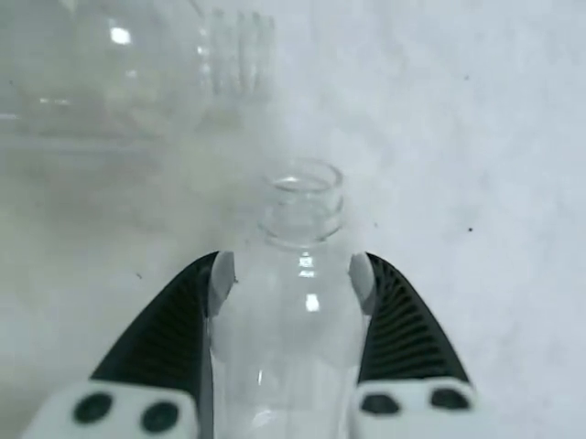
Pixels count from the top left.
Comparing how far pixel [482, 368] and pixel [194, 285] are from the camera, the nearer is pixel [194, 285].
The Euclidean distance from pixel [194, 285] to pixel [56, 92] measures 70 mm.
Pixel [56, 92] lies at roughly 122 mm from the camera.
Measured from the camera, the farther of pixel [572, 406] and pixel [501, 80] is pixel [572, 406].
Measured from the camera, pixel [20, 344] is 155 mm away.
